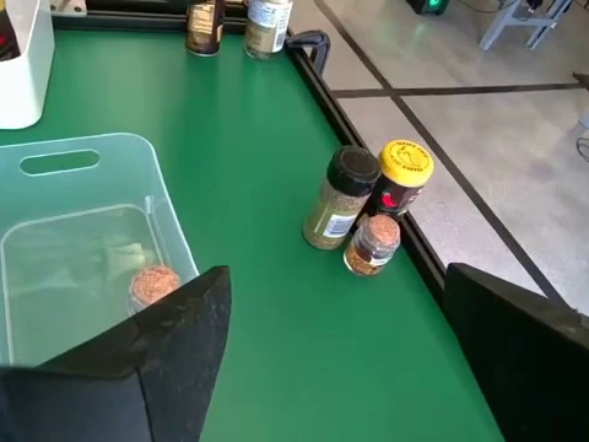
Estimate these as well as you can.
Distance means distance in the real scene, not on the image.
(1) For the log: distance between the spot at (x=406, y=391) and the spot at (x=57, y=23)? Use a full sentence.
Solution: The distance of the spot at (x=406, y=391) from the spot at (x=57, y=23) is about 0.616 meters.
(2) Who is nearer to the camera, the spot at (x=320, y=21) or the spot at (x=330, y=373)? Use a full sentence.
Solution: Checking the spot at (x=320, y=21) against the spot at (x=330, y=373), the one with less depth is the spot at (x=330, y=373).
(3) Depth to the spot at (x=385, y=157), please. Use a full sentence.
Solution: From where the picture was taken, the spot at (x=385, y=157) is about 0.365 meters away.
(4) I'd like to know the distance between the spot at (x=320, y=21) and the spot at (x=43, y=348). Reply in plain English.
Solution: Straight-line distance, the spot at (x=320, y=21) to the spot at (x=43, y=348): 2.859 meters.
(5) Does the spot at (x=57, y=23) lie beyond 0.9 meters of the camera? True or false?
Solution: false
